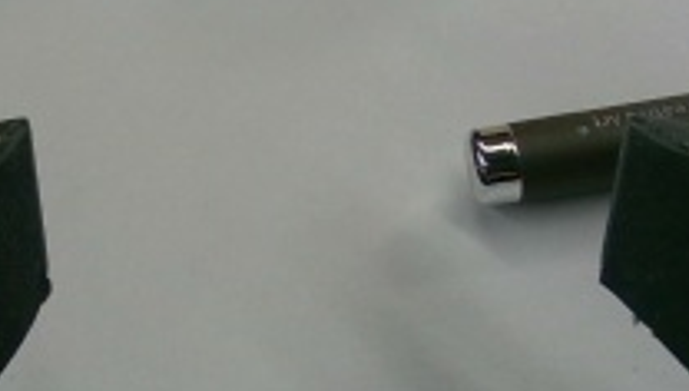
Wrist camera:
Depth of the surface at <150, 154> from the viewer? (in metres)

about 0.220 m

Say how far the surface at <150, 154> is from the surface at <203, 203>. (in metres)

about 0.030 m

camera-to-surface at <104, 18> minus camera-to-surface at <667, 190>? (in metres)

about 0.176 m

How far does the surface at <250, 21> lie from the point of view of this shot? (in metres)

about 0.250 m

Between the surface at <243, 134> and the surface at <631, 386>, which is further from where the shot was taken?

the surface at <243, 134>

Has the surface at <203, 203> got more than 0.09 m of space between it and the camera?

yes

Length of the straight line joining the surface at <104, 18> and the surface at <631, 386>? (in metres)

about 0.219 m

